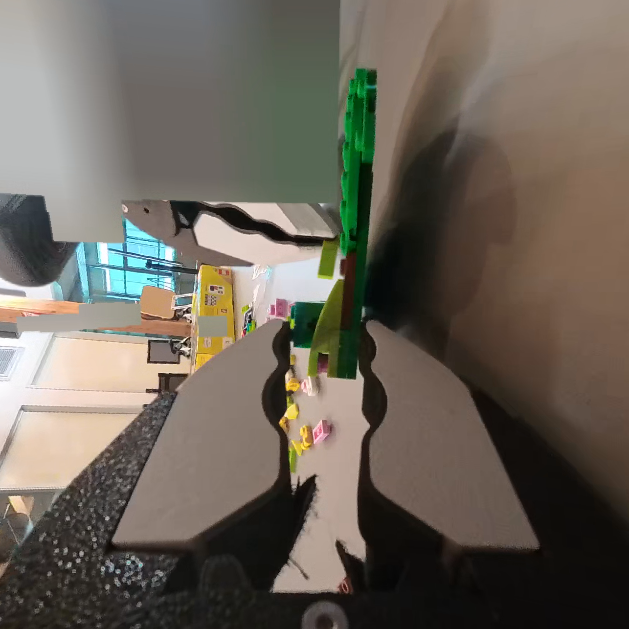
In the depth comparison of pixel <561, 296> and the build at <357, 189>, the closer one is pixel <561, 296>.
The range from the camera to pixel <6, 213> is 18 cm.
Pixel <135, 444> is at a depth of 8 cm.
Along the optical axis, pixel <441, 178> is offset behind pixel <386, 450> by 6 cm.
